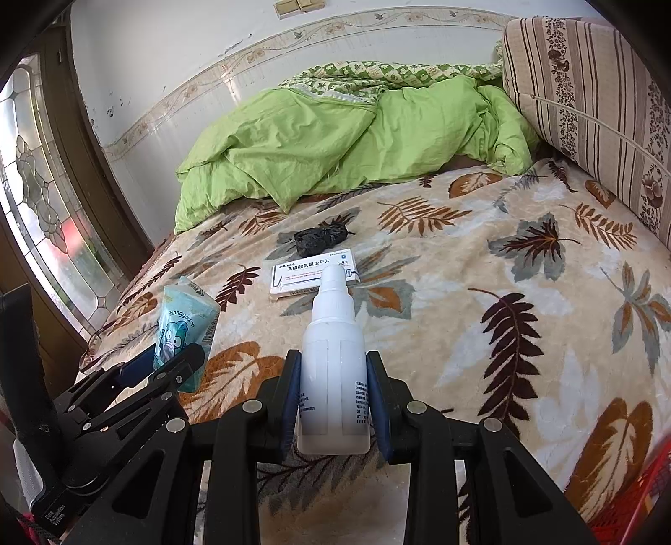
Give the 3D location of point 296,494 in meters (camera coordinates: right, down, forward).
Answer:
(-0.025, 0.150, 0.144)

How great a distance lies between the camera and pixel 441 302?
24.9 centimetres

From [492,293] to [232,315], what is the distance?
0.33 m

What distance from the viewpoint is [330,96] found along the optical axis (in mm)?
519

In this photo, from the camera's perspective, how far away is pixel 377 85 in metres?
0.56

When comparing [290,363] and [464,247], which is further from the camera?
[464,247]

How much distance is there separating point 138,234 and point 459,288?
127.0 centimetres

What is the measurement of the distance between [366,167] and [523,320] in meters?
0.50

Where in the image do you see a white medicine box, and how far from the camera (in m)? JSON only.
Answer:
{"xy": [313, 273], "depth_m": 0.326}

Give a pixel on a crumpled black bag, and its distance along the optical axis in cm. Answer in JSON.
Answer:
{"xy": [321, 238], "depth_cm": 38.3}

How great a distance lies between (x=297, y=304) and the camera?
319 mm

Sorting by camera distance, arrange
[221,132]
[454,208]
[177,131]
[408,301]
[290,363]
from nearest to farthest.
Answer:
[290,363]
[408,301]
[454,208]
[221,132]
[177,131]

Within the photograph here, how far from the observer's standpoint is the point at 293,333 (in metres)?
0.28

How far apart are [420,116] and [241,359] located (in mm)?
627

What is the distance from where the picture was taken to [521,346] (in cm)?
17.4

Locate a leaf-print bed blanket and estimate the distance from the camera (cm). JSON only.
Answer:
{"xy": [482, 268], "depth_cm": 26.3}

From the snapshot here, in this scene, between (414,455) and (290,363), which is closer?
(414,455)

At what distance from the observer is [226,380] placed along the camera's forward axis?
9.77 inches

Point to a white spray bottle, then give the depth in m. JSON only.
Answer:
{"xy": [333, 356], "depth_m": 0.105}

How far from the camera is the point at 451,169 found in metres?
0.54

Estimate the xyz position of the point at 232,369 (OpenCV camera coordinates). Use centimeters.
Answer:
(-10.8, 8.7, 26.0)
